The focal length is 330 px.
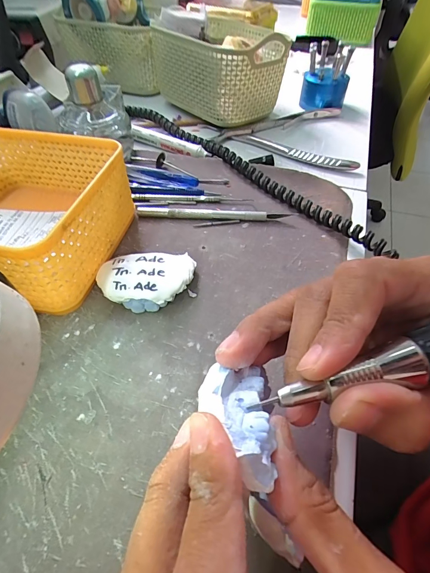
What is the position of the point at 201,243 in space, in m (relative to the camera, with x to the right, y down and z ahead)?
(-0.011, -0.036, 0.277)

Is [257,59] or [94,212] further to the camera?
[257,59]

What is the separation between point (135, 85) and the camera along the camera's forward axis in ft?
1.53

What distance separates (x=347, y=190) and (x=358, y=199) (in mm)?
14

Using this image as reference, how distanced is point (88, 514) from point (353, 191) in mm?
336

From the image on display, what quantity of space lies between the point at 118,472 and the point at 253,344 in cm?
10.5

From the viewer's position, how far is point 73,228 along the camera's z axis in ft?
0.69

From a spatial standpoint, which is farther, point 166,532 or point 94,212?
point 94,212

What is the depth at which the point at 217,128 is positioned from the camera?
0.41 m

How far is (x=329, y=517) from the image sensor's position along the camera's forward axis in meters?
0.10

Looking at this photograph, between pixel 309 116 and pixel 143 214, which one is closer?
pixel 143 214

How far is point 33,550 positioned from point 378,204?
1.59m

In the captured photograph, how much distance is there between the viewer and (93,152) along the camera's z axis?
271mm

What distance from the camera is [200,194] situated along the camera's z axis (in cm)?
31.4

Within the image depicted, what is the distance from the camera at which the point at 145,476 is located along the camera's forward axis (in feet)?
0.55

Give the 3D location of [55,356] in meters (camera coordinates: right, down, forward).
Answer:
(-0.102, 0.045, 0.211)

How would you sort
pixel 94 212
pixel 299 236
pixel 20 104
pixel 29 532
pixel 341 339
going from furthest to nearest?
pixel 20 104 > pixel 299 236 > pixel 94 212 > pixel 29 532 > pixel 341 339

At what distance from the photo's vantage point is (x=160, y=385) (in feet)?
0.65

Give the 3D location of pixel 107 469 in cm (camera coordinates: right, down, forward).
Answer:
(-5.5, 9.4, 17.0)

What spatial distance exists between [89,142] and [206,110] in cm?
18.6

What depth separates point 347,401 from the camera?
108 mm

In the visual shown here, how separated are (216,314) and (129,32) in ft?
1.32

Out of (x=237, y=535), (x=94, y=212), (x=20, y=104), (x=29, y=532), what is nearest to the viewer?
(x=237, y=535)
